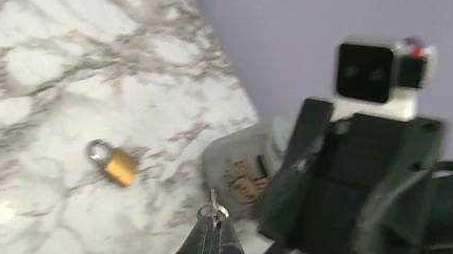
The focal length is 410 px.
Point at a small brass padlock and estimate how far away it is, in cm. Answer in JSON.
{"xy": [119, 165], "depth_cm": 44.8}
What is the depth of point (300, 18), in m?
0.701
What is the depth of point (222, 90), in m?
0.693
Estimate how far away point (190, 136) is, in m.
0.581
